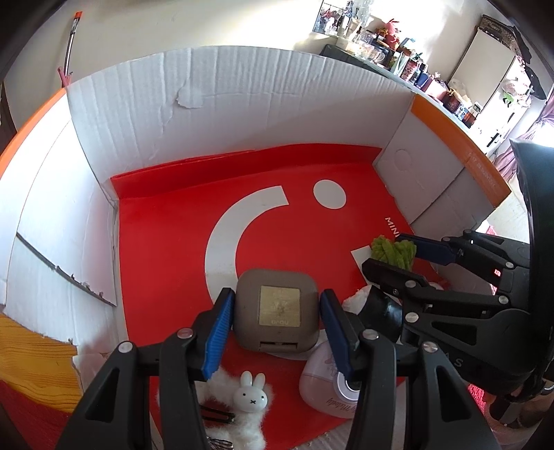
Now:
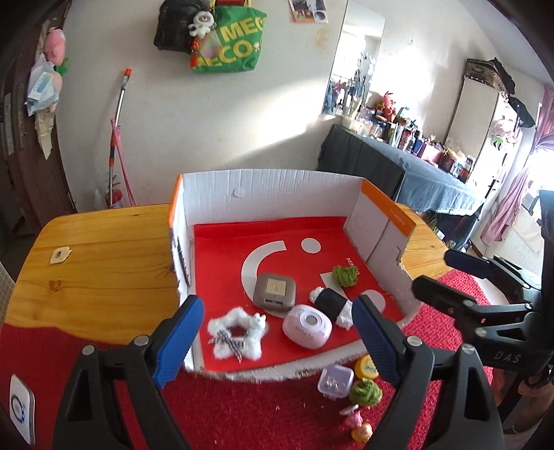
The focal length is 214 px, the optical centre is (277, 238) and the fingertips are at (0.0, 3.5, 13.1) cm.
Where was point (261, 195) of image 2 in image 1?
[237, 99]
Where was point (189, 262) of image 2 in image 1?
[108, 256]
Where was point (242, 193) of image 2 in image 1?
[195, 98]
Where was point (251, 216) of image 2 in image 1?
[220, 144]
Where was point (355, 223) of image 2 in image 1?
[395, 160]
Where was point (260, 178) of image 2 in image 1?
[234, 64]
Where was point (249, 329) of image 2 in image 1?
[236, 412]
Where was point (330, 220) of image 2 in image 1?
[358, 150]
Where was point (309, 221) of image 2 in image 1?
[324, 149]
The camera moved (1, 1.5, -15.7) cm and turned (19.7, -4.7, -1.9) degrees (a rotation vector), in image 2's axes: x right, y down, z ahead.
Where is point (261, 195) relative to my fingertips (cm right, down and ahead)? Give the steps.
Same point in image 1: (237, 99)
Lens distortion: too large to triangulate
Estimated depth ≈ 30.4 cm
Right of the camera ≈ -2.4 cm
Down from the camera ≈ -6.3 cm
Offset = (right, down, depth) - fingertips = (-2.4, -6.3, 30.4) - (0.0, 3.5, 13.1) = (-2.4, -9.8, 17.3) cm
Between the fingers? no
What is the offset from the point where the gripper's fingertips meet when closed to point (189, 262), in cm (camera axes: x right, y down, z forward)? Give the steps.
Same point in image 1: (108, 256)
Lens distortion: too large to triangulate
Estimated depth ≈ 26.9 cm
Right of the camera ≈ -11.9 cm
Down from the camera ≈ 3.2 cm
Offset = (right, down, depth) - fingertips = (-11.9, 3.2, 26.9) - (0.0, 3.5, 13.1) = (-11.9, -0.3, 13.8) cm
Between the fingers? no
